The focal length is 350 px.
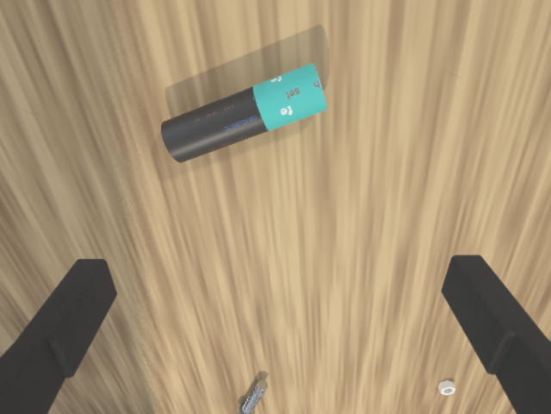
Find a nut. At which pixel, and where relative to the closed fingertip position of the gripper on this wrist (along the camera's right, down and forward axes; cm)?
(446, 387), offset (12.3, 11.2, 15.5)

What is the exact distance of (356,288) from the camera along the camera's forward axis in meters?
0.21

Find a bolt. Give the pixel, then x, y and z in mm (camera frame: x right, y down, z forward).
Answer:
(253, 398), at (-16, 137, 250)

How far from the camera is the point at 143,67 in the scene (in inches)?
5.51

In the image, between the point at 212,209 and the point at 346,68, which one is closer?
the point at 346,68

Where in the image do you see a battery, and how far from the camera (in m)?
(244, 114), 0.132 m

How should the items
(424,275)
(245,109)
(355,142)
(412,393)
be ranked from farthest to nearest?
1. (412,393)
2. (424,275)
3. (355,142)
4. (245,109)

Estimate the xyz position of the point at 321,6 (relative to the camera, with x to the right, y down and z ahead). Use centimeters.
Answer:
(1.7, -7.4, 12.9)

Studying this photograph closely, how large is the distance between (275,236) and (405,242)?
70mm

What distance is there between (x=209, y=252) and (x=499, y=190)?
0.15 meters

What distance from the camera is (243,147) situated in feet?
0.52

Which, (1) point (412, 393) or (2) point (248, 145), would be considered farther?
(1) point (412, 393)

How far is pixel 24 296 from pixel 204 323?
0.11m

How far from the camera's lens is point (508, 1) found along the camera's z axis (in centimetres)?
12.9

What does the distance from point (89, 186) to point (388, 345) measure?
0.21 meters

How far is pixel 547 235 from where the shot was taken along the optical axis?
7.36 inches

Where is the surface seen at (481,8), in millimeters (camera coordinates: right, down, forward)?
(77, -74, 130)

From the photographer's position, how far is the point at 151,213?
177 millimetres

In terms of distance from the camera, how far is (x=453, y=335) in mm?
229

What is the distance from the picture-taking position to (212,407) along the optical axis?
27.2 centimetres
